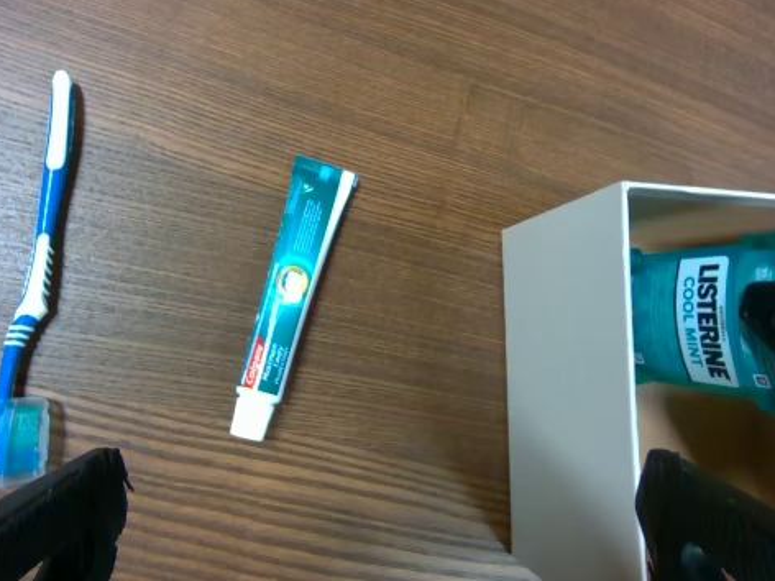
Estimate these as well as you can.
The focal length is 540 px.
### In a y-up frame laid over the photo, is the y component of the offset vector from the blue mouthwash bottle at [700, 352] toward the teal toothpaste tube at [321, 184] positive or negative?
Positive

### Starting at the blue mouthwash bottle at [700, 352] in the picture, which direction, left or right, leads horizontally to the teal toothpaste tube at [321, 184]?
Left

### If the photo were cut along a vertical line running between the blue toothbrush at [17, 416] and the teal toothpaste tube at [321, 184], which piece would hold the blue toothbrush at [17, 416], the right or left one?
Left

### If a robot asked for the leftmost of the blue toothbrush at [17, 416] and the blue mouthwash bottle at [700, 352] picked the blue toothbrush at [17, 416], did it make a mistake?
No

